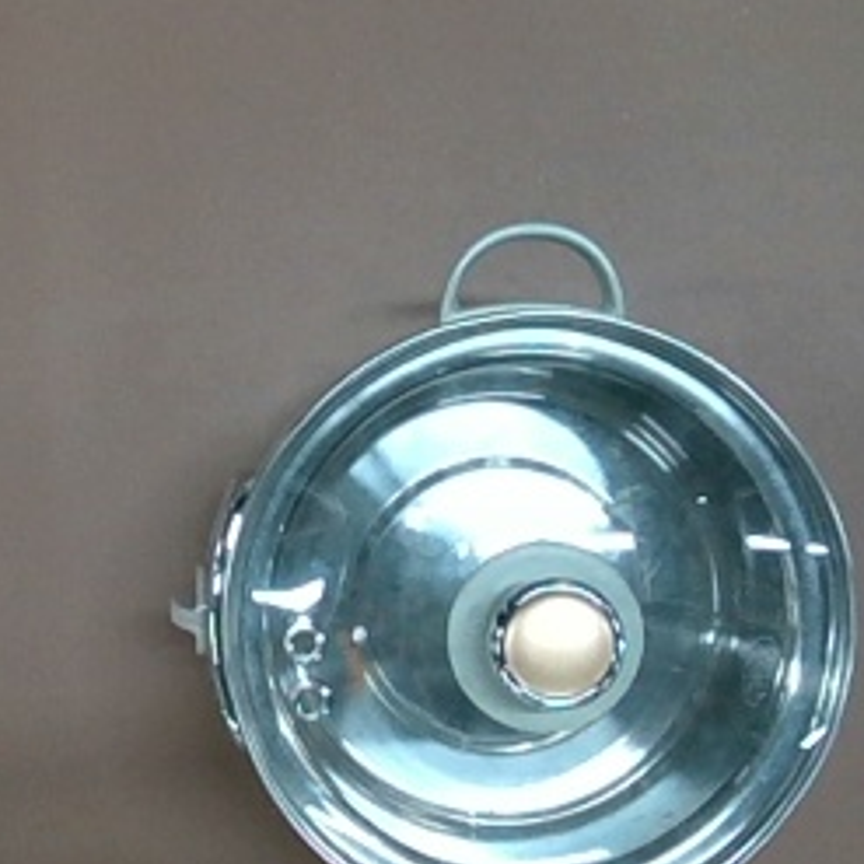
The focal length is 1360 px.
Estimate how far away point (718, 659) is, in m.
0.60
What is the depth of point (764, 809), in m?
0.53
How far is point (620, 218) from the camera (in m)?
0.64
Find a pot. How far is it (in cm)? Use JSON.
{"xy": [519, 613], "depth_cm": 46.9}
